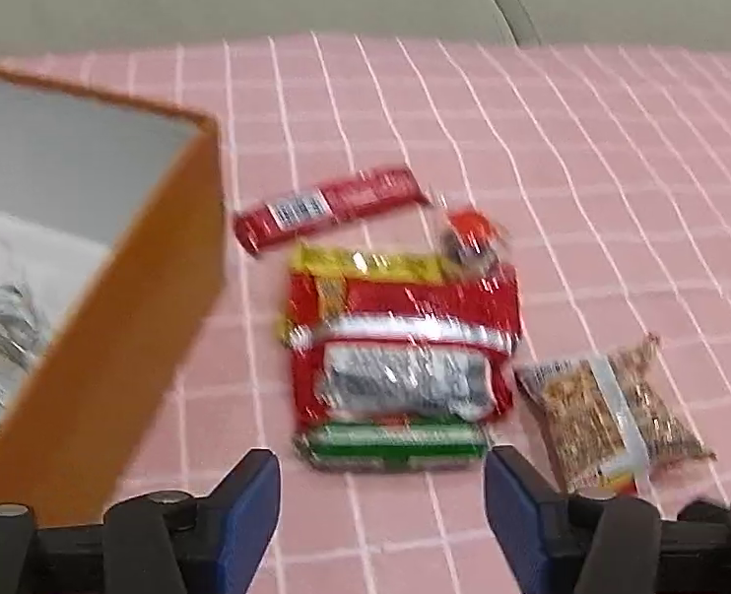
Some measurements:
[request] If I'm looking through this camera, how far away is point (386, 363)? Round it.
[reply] 35cm
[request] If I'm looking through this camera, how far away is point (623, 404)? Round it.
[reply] 33cm
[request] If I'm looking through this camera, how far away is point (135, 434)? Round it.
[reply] 33cm
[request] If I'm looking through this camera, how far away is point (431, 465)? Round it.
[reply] 35cm
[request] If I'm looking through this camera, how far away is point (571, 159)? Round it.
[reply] 52cm
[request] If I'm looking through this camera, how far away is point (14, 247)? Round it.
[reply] 41cm
